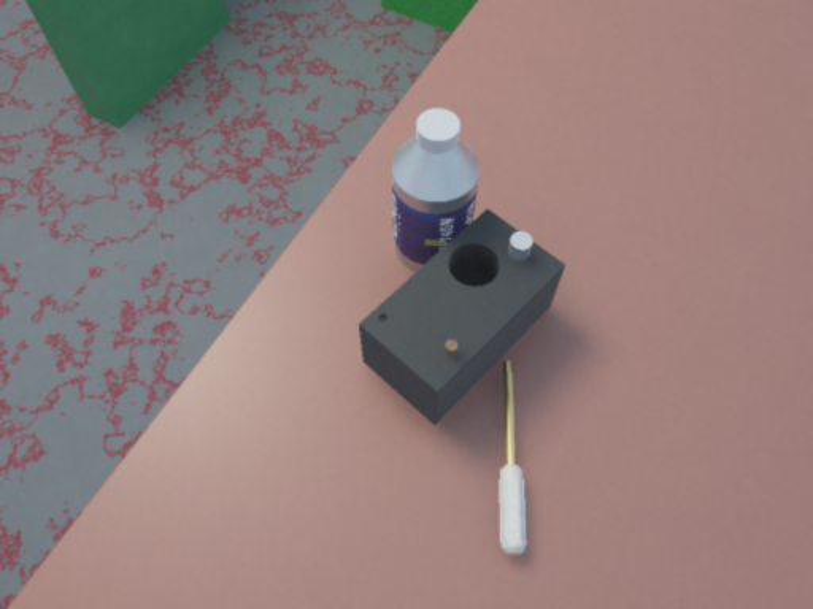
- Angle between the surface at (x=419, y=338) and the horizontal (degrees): 0
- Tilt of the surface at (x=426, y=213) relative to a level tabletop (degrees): 90
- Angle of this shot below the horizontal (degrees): 60
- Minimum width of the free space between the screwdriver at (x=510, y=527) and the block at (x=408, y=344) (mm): 6
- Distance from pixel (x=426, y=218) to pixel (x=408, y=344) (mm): 100
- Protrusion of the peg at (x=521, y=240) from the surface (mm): 15
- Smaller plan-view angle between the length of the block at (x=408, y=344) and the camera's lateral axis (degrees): 46
